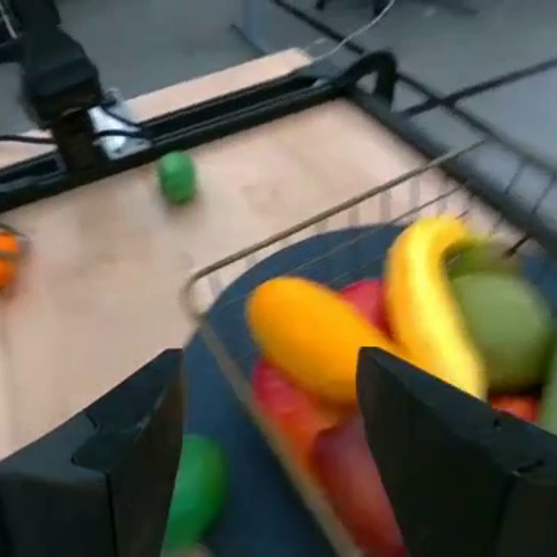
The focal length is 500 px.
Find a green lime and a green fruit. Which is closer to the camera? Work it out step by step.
Green lime: at (177, 167), depth ≈ 55.4 cm
Green fruit: at (506, 316), depth ≈ 29.5 cm
Depths: 29.5 < 55.4
Closer to the camera: green fruit
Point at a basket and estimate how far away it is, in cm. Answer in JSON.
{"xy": [331, 248], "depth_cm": 49.6}
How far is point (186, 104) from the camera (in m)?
0.72
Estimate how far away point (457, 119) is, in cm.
205.0
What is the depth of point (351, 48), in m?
2.61
